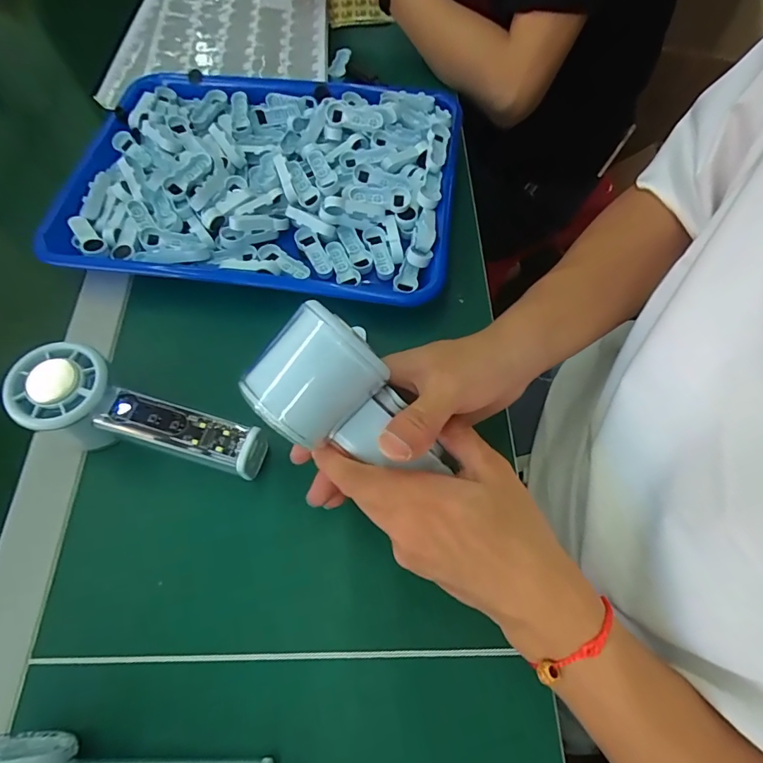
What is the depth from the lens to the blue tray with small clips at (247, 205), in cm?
40.2
